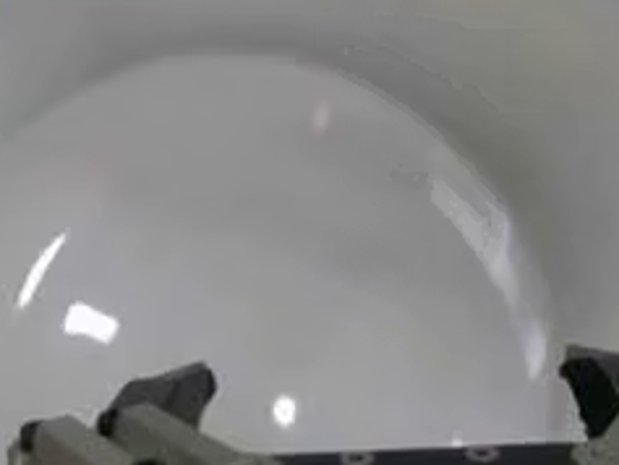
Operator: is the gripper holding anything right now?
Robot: no, there's nothing visible between its fingers.
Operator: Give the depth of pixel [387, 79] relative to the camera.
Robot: It's roughly 45.0 cm from the lens.
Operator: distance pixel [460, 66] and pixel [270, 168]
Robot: roughly 11.7 cm
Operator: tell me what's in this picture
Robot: a close view of a shiny, rounded white surface like a dish or basin with bright light reflections on it, and parts of a dark and grey gripper along the bottom edge.
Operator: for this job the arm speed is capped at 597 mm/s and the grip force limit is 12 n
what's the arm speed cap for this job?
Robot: the arm speed is capped at 597 mm/s.
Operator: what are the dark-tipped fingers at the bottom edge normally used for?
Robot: grabbing and picking things up
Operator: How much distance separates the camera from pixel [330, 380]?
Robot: Close to 44.8 cm.
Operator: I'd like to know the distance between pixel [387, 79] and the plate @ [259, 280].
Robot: About 12.4 cm.
